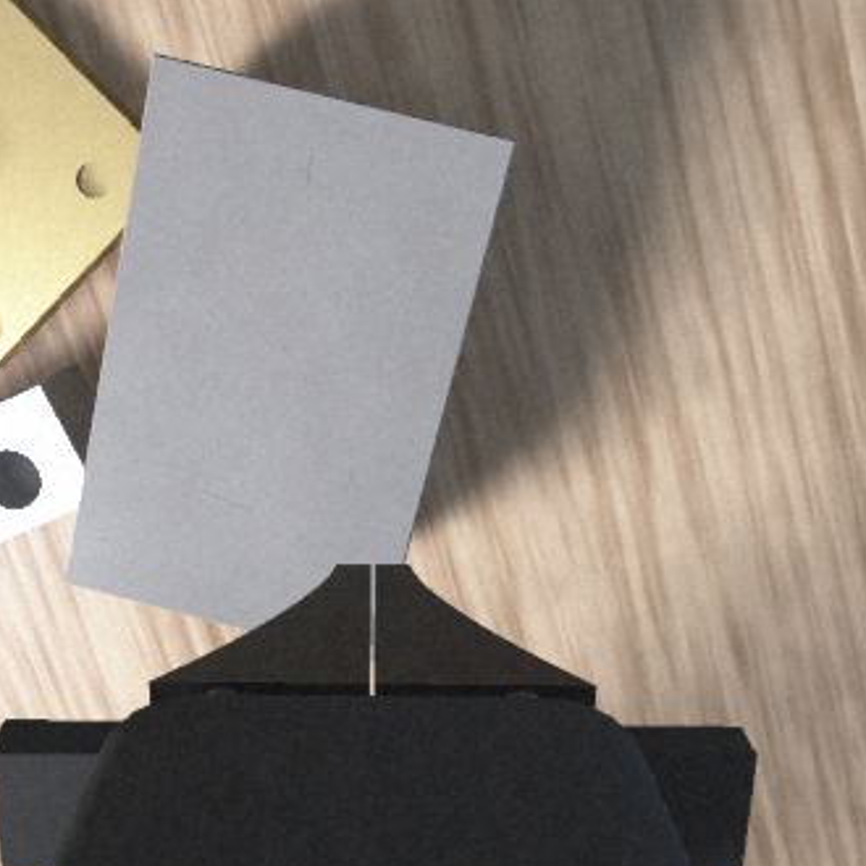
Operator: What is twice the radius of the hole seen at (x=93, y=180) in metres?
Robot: 0.014 m
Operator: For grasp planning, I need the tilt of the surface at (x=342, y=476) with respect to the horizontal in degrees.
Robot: 0 degrees
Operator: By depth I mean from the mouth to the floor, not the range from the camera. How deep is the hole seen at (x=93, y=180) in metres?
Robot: 0.003 m
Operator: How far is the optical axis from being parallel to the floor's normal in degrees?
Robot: 18 degrees
